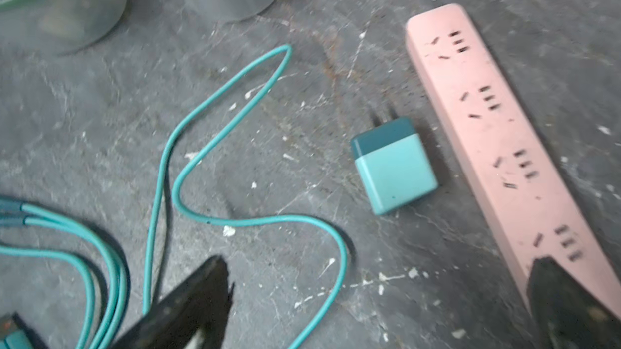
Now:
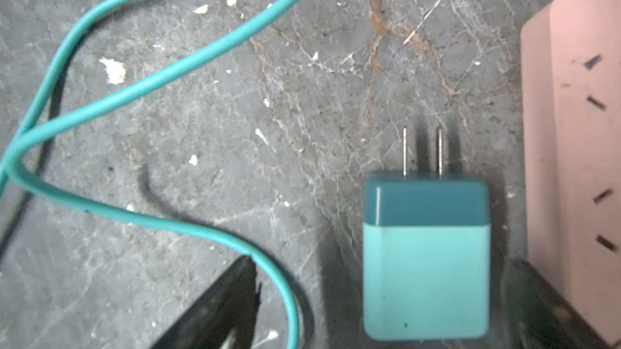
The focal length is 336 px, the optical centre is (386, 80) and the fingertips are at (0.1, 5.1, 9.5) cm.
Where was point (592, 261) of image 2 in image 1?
[470, 127]
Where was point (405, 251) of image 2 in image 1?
[378, 159]
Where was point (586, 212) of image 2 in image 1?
[458, 106]
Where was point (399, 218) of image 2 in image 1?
[370, 147]
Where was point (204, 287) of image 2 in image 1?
[283, 251]
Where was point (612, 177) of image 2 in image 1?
[465, 86]
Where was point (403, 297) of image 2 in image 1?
[386, 183]
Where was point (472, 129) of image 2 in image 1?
[400, 104]
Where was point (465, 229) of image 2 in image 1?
[405, 138]
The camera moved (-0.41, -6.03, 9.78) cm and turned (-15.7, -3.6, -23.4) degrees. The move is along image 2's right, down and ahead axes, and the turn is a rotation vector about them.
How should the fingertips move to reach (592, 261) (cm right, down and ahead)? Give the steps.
Same point in image 1: (470, 127)
Lens distortion: small
With the camera's turn undone = (470, 127) rotated by (15.7, 3.6, 23.4) degrees = (484, 71)
Parallax in y = 71 - 261 = -190 px
Pixels from centre = 71 - 80 = -9 px
Depth = (focal length · move down - pixels from centre · move ahead) / parallax = (336 · (-6.03) - (-9) · 9.78) / (-190) = (-2026.08 - (-88.02)) / (-190) = -1938.06 / (-190) = 10.2 cm
Right of the camera ≈ 6.3 cm
Down from the camera ≈ 5.2 cm
From the fingertips = (right, down, depth) - fingertips = (6.3, 5.2, 10.2) - (0.1, 5.1, 9.5) = (6.2, 0.1, 0.7) cm
Between the fingers? no
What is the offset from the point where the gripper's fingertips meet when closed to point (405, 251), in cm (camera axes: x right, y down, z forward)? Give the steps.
Same point in image 1: (378, 159)
Lens distortion: small
With the camera's turn undone = (378, 159) rotated by (15.7, 3.6, 23.4) degrees = (387, 63)
Parallax in y = 63 - 251 = -188 px
Pixels from centre = 63 - 80 = -17 px
Depth = (focal length · move down - pixels from centre · move ahead) / parallax = (336 · (-6.03) - (-17) · 9.78) / (-188) = (-2026.08 - (-166.26)) / (-188) = -1859.82 / (-188) = 9.9 cm
Right of the camera ≈ 0.6 cm
Down from the camera ≈ 4.7 cm
From the fingertips = (right, down, depth) - fingertips = (0.6, 4.7, 9.9) - (0.1, 5.1, 9.5) = (0.5, -0.4, 0.4) cm
Between the fingers? maybe
